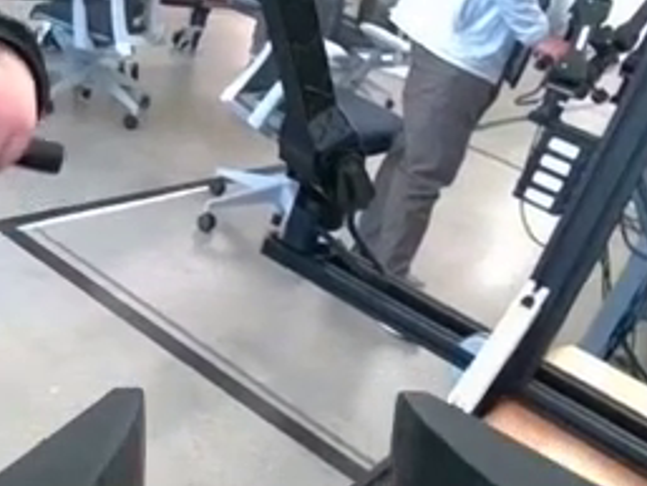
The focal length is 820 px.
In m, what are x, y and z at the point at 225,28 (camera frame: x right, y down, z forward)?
(-0.657, -1.397, 5.385)

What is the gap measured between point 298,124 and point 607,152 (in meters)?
0.285

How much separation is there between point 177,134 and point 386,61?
3.430 ft

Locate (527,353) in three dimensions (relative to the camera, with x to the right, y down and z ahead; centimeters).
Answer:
(17.8, 10.0, 75.7)

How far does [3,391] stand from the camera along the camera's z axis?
1805 millimetres

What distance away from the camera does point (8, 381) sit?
1840 mm

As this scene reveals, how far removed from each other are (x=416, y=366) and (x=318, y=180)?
181.7 centimetres

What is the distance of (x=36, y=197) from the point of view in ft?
9.219

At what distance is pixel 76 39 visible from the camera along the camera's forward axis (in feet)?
11.668

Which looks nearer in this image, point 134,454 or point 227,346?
point 134,454

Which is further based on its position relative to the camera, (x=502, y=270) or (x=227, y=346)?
(x=502, y=270)

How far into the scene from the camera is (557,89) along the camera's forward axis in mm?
2068

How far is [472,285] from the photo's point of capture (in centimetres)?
309.1

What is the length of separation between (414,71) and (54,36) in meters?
2.030

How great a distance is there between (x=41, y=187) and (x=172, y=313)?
2.875 ft

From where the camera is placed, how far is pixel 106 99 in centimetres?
403.1

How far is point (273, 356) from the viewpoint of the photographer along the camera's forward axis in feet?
7.681

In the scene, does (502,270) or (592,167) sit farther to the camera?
(502,270)

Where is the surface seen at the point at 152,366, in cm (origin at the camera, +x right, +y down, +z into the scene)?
(-45.2, 32.4, 209.8)

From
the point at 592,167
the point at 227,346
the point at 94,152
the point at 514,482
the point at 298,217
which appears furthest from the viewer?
the point at 94,152

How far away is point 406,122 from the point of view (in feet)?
7.893

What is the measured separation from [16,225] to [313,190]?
1997 mm

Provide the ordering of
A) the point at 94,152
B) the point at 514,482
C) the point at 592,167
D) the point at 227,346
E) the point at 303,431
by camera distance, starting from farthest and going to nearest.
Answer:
the point at 94,152
the point at 227,346
the point at 303,431
the point at 592,167
the point at 514,482
